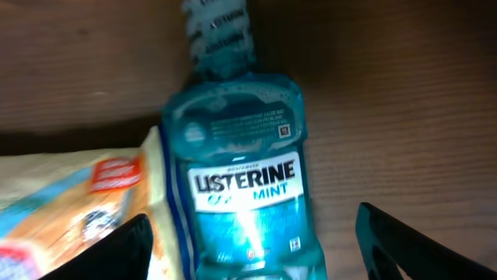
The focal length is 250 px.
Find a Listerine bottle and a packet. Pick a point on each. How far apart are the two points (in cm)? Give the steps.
Listerine bottle: at (235, 128), depth ≈ 11.6 cm
Packet: at (73, 194), depth ≈ 11.6 cm
Gap in the image plane ≈ 8.1 cm
Depth gap = 11.6 - 11.6 = 0.0 cm
Distance = √(gap in the image plane² + depth gap²) = √(8.1² + 0.0²) = 8.1 cm
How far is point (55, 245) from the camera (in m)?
0.12
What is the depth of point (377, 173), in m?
0.16
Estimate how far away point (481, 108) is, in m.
0.15
